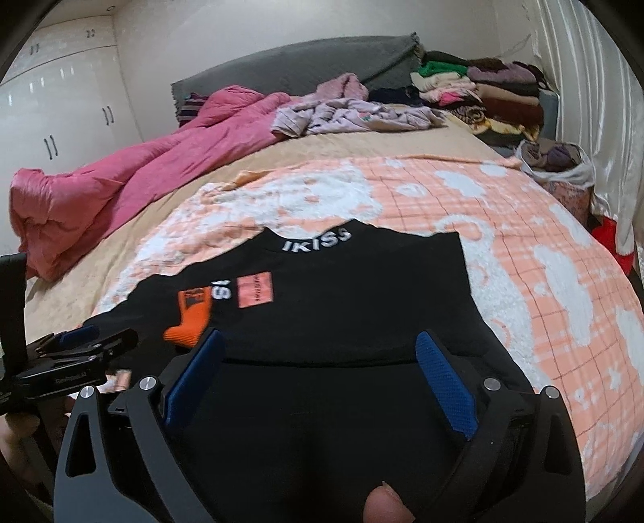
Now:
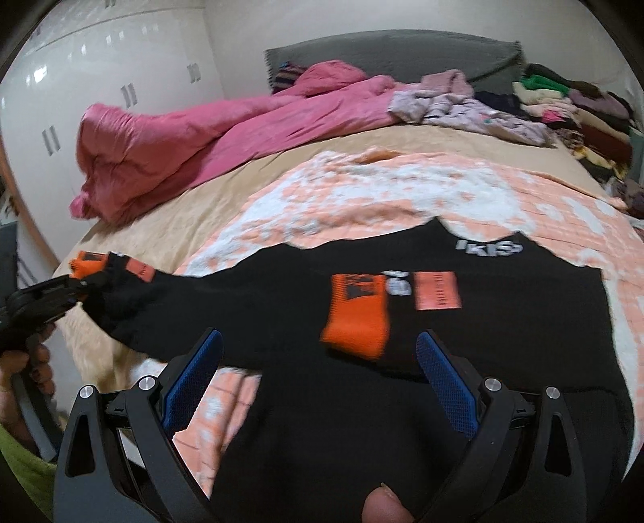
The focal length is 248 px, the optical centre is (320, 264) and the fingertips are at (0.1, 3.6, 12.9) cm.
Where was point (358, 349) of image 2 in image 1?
[187, 343]
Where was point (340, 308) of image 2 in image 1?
[183, 316]
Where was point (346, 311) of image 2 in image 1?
[186, 318]
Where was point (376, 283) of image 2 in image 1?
[205, 293]
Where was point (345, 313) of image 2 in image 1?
[185, 319]
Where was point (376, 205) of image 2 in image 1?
[223, 228]
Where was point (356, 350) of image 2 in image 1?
[186, 344]
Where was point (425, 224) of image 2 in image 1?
[256, 236]
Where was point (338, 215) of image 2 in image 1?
[194, 243]
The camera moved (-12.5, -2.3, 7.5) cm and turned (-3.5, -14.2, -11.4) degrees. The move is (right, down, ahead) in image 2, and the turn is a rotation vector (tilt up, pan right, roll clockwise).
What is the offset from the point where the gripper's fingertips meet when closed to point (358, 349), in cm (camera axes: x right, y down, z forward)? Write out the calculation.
Same point in image 1: (187, 343)
Lens distortion: too large to triangulate
Depth ≈ 18.4 cm
Right of the camera ≈ 3.0 cm
Down from the camera ≈ 6.7 cm
From the fingertips = (right, down, depth) - fingertips = (3.0, 6.7, 18.4) - (0.1, 3.6, 12.9) = (2.9, 3.1, 5.5) cm
Is that point where the fingertips would close? no
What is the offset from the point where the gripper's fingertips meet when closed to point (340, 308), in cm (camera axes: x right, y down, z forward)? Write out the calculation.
Same point in image 1: (183, 316)
Lens distortion: too large to triangulate
Depth ≈ 22.3 cm
Right of the camera = (x - centre x) * depth / focal length = (340 - 320) * 22.3 / 248 = 1.8 cm
Down from the camera = (y - centre y) * depth / focal length = (308 - 264) * 22.3 / 248 = 4.0 cm
From the fingertips = (right, down, depth) - fingertips = (1.8, 4.0, 22.3) - (0.1, 3.6, 12.9) = (1.7, 0.4, 9.4) cm
Is that point where the fingertips would close? no
